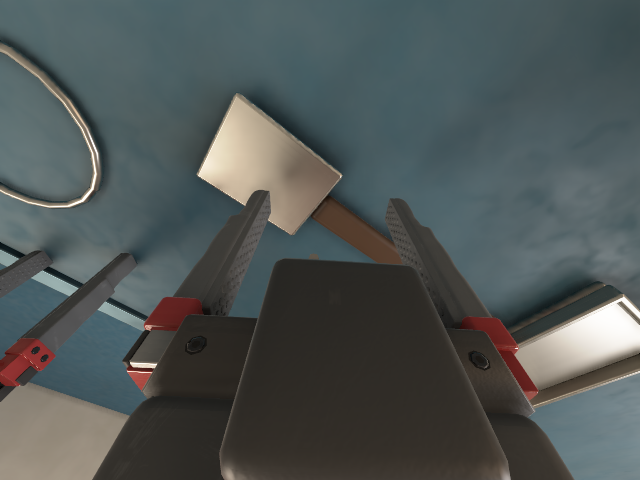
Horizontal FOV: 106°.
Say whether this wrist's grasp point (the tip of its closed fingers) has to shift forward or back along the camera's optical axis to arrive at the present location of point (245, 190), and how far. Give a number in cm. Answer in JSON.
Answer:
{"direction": "forward", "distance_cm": 2.0}

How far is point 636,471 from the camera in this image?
0.559m

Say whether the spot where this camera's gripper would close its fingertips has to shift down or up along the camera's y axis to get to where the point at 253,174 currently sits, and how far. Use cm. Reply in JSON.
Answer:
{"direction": "up", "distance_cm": 2.5}

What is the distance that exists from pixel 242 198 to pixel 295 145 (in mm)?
60

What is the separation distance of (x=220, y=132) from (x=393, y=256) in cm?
17.4

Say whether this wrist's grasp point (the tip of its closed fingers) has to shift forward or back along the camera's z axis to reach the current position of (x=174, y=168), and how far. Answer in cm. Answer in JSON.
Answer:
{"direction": "forward", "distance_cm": 2.9}

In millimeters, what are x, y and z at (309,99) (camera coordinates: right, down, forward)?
(-7, -97, 166)

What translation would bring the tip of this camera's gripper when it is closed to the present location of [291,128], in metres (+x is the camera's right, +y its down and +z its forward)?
(-0.027, -0.058, 0.010)

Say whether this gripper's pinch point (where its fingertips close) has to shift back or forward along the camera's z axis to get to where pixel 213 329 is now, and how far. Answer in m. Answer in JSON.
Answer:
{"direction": "back", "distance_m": 0.107}

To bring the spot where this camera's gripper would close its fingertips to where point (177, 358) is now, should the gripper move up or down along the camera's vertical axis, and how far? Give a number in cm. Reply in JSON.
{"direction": "down", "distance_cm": 5.1}

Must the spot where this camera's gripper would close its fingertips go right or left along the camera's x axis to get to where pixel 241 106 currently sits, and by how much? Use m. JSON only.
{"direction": "left", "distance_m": 0.057}

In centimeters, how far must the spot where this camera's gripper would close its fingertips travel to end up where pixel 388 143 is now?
6.7

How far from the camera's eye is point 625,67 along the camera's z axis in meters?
0.151

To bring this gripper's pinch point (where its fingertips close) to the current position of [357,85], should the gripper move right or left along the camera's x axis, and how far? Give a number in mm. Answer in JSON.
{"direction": "right", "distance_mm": 19}

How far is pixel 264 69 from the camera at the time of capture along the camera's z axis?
0.516 ft

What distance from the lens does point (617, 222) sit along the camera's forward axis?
0.210m

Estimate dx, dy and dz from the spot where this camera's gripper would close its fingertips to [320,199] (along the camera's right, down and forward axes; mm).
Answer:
(-6, -8, 23)

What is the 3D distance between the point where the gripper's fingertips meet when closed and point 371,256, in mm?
82

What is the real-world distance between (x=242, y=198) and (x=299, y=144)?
0.063 metres

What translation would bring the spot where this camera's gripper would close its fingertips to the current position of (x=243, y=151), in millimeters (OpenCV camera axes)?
(-61, -39, 4)
